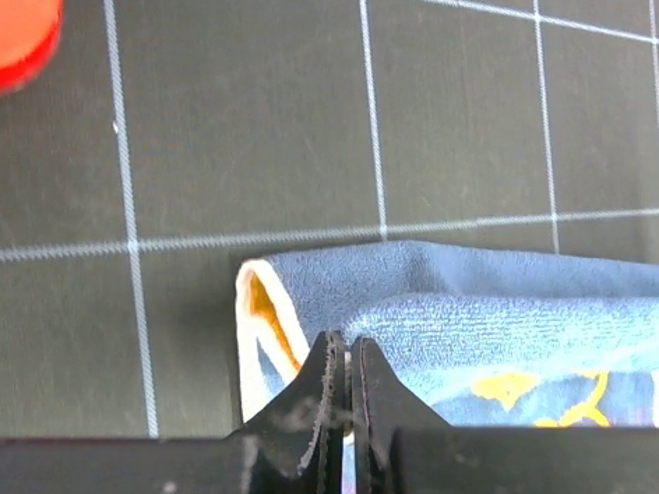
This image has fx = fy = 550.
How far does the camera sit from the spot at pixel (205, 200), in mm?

210

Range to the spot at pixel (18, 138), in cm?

18.5

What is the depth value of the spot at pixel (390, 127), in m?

0.249

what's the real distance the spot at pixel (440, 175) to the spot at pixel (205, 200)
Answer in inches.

4.4

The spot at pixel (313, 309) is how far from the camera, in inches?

7.7

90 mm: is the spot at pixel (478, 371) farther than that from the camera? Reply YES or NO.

YES

